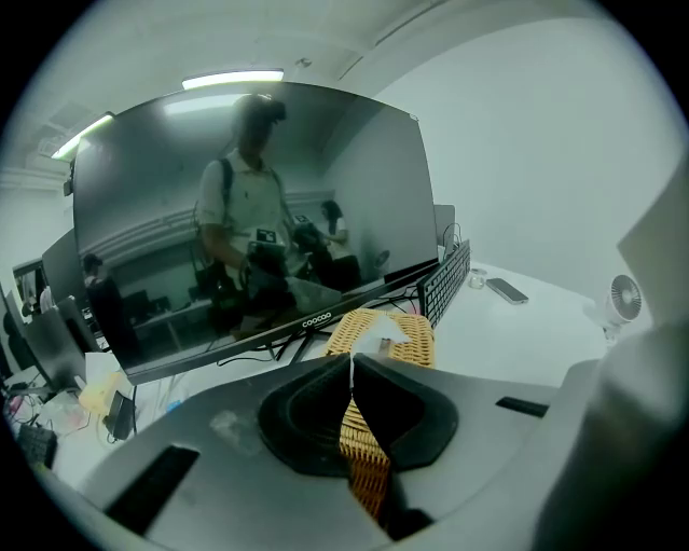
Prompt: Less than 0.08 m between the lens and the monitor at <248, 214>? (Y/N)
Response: N.

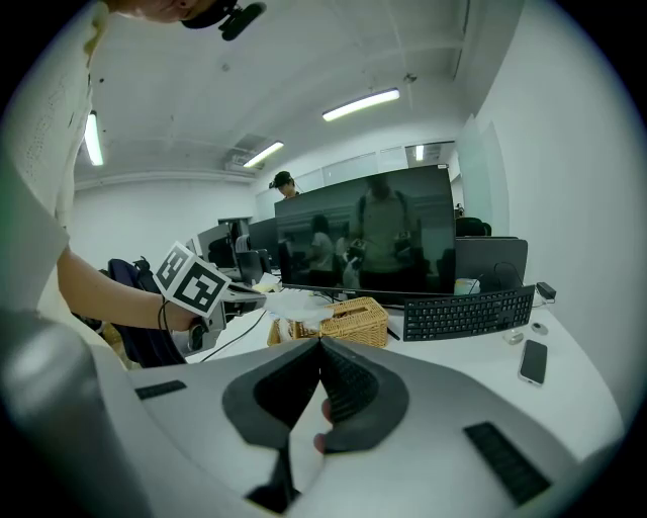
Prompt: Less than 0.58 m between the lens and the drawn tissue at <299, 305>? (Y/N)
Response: Y.

